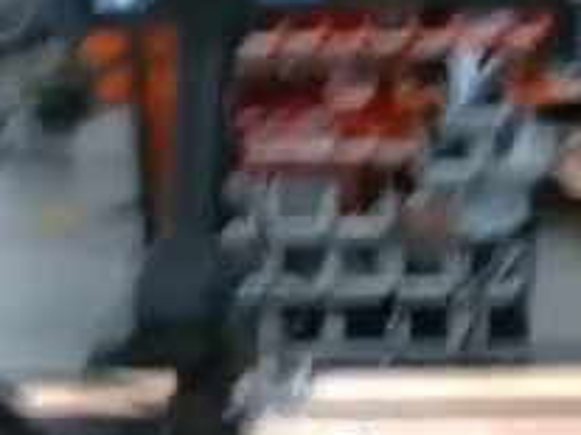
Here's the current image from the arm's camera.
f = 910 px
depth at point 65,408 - 0.76 metres
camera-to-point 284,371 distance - 0.85 metres
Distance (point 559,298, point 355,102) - 1.15 metres
